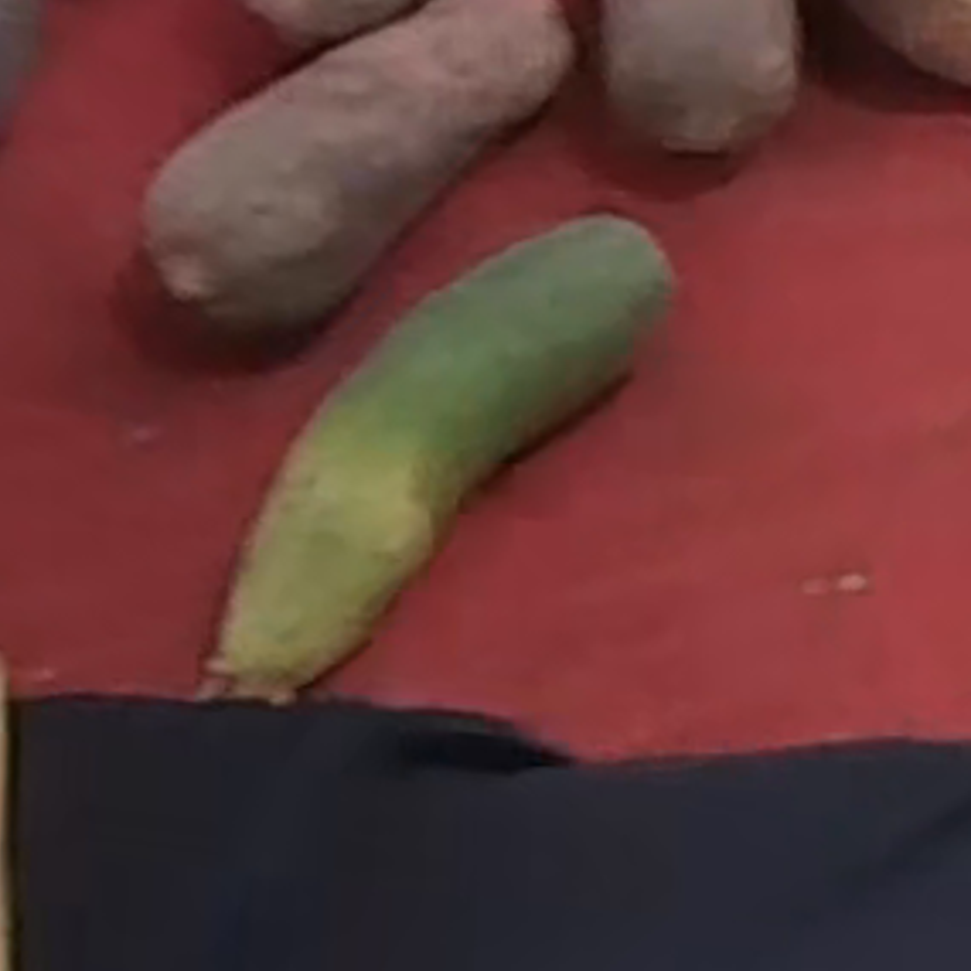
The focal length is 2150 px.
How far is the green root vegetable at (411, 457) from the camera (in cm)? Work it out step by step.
Opposite edges: (643, 228), (203, 681)
Real size ≈ 20.7 cm
Size in the image = sqrt((643 - 203)^2 + (681 - 228)^2) = 632 px
Depth = focal length * real size / size in the image = 2150 * 20.7 / 632 = 70.4 cm
